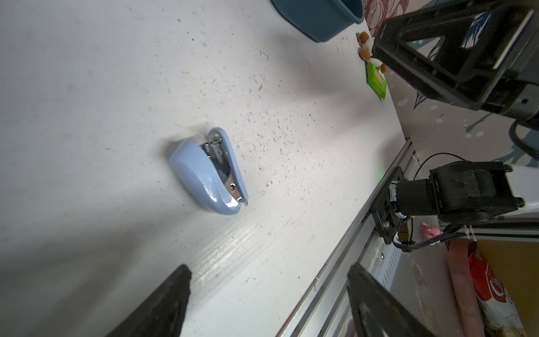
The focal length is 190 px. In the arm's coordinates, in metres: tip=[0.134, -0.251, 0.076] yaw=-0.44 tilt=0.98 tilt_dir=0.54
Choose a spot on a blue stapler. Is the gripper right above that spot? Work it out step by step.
Blue stapler: at (205, 164)
Going straight down, the gripper lands at: (209, 258)
Error right in the picture ≈ -0.020 m
Error up in the picture ≈ 0.059 m
Picture right, in the arm's axes = (cos(yaw), sin(yaw)) = (cos(-0.44), sin(-0.44)) = (0.905, -0.426)
Picture up, in the arm's axes = (-sin(yaw), cos(yaw)) = (0.426, 0.905)
Move = error right × picture right + error up × picture up = -0.020 × (0.905, -0.426) + 0.059 × (0.426, 0.905) = (0.007, 0.062) m
Target = tip + move = (0.134, -0.251) + (0.007, 0.062) = (0.141, -0.189) m
Length of the move = √(0.007² + 0.062²) = 0.062 m
Lined up (within 0.02 m)? 0.062 ≥ 0.02, so no
